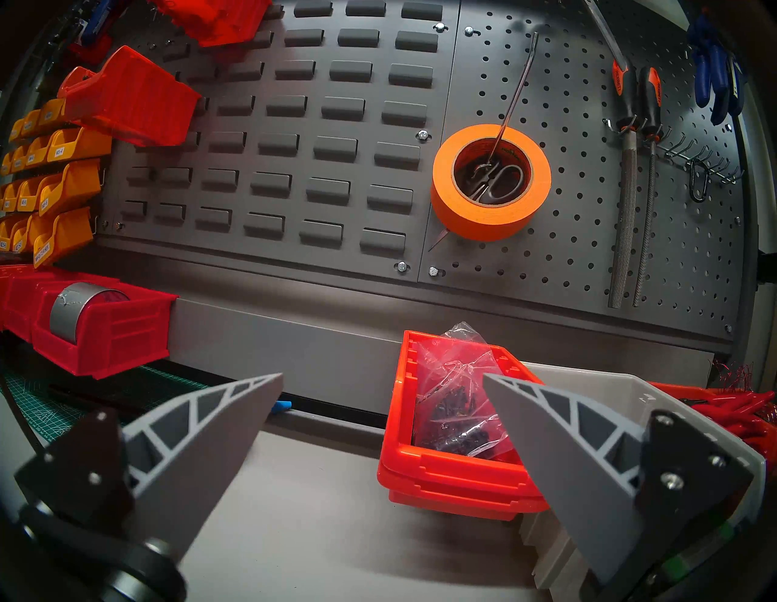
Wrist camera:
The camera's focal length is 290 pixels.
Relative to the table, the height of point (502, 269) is 25.2cm.
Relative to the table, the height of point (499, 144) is 37.3cm.
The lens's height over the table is 22.6cm.
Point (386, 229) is 27.6cm above the table.
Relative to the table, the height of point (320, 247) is 24.4cm.
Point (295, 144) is 36.2cm above the table.
